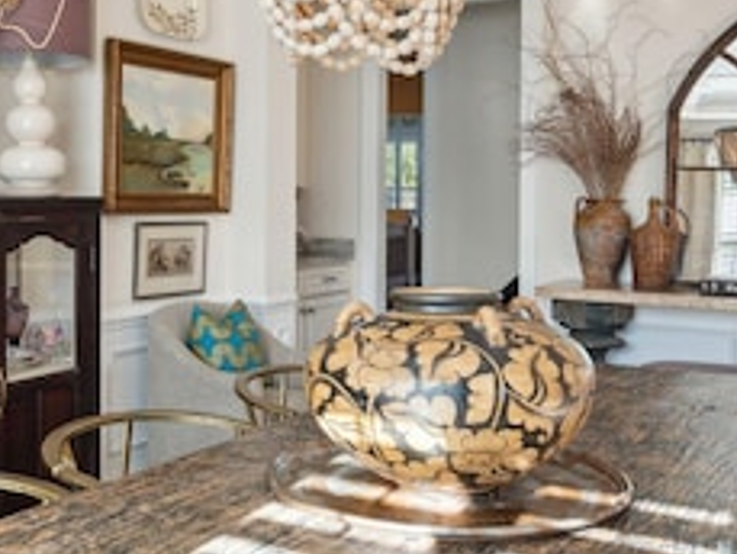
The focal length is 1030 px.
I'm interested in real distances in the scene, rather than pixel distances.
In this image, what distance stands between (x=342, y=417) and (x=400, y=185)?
637 centimetres

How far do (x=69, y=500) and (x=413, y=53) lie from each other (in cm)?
94

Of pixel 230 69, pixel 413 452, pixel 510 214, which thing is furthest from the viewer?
pixel 510 214

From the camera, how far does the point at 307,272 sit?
5.59 m

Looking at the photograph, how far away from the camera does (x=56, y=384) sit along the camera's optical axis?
2.89 meters

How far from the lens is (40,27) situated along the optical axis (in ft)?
9.81

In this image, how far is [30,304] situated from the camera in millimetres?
2820

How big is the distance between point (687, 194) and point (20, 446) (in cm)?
301

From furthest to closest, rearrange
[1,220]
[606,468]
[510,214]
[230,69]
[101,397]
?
[510,214] > [230,69] > [101,397] > [1,220] > [606,468]

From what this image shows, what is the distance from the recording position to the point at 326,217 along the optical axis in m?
6.08

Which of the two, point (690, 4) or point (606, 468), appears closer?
point (606, 468)

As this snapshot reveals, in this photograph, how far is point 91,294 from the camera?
118 inches

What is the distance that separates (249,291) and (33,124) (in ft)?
4.44

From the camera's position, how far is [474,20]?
6659 millimetres

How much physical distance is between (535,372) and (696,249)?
3386 millimetres

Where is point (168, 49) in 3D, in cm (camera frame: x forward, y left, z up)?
(370, 74, 84)

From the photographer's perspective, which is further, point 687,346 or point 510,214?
point 510,214

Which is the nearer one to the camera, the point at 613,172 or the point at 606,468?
the point at 606,468

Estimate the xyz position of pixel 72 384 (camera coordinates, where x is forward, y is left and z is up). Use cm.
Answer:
(295, 86, -31)

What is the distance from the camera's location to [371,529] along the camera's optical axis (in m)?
1.40

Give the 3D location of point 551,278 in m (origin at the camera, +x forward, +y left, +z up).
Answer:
(4.91, -0.84, 0.00)

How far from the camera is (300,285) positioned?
18.1 feet

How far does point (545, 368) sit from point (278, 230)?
9.49 feet
